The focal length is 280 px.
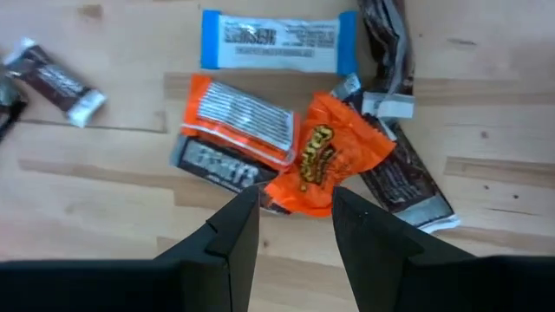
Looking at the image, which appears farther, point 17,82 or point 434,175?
point 17,82

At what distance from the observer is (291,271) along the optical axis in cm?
21.0

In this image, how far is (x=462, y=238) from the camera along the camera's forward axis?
175mm

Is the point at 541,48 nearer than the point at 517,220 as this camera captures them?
Yes

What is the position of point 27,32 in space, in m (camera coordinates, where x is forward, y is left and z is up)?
(0.210, 0.186, 0.091)

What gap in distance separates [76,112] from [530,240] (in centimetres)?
31.0

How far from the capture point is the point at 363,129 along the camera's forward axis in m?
0.150

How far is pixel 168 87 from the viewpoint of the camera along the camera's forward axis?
0.194 meters

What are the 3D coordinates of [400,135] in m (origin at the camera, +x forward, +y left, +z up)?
(0.154, -0.068, 0.010)

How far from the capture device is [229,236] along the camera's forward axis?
0.068 m

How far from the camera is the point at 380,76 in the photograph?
0.149 metres

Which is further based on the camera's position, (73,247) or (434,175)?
(73,247)

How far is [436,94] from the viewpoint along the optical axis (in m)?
0.157

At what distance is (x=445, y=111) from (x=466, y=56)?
0.098 ft

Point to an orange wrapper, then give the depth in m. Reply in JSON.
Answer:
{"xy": [325, 160], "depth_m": 0.154}

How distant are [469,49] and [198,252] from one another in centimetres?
16.6

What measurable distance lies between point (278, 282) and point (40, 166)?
0.227m

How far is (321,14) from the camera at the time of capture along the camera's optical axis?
0.521 ft
